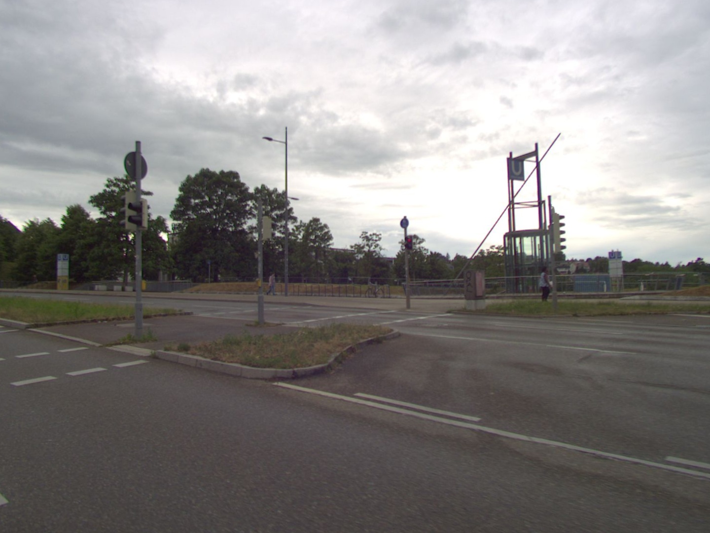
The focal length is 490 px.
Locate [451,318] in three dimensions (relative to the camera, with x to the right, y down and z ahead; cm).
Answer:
(345, 179, 1791)

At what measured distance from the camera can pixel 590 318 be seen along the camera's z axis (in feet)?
58.2

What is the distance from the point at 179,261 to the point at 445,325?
4693 cm

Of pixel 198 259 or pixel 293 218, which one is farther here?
pixel 293 218

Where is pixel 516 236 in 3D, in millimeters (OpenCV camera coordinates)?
(12526, -2319, 38941)

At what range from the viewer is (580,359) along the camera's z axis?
8.78m

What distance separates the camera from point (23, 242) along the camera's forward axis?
61.8m

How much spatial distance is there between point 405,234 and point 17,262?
75.6 metres

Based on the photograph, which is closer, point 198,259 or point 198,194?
point 198,259

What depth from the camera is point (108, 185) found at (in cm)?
4578

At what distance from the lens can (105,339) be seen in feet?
36.8

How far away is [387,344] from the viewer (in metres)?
9.96

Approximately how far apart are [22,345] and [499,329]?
12.1 m

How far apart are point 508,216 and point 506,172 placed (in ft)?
13.0

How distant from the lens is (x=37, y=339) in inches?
450

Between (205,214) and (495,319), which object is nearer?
(495,319)

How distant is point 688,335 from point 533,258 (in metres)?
29.0

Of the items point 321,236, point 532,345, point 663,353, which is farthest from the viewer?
point 321,236

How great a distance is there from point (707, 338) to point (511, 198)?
30321 mm

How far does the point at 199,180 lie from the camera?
59.9 m

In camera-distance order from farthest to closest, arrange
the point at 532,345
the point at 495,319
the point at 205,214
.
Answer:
1. the point at 205,214
2. the point at 495,319
3. the point at 532,345

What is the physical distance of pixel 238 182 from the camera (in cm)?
5950

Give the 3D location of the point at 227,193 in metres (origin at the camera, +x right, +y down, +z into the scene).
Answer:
(-15.81, -8.78, 59.81)
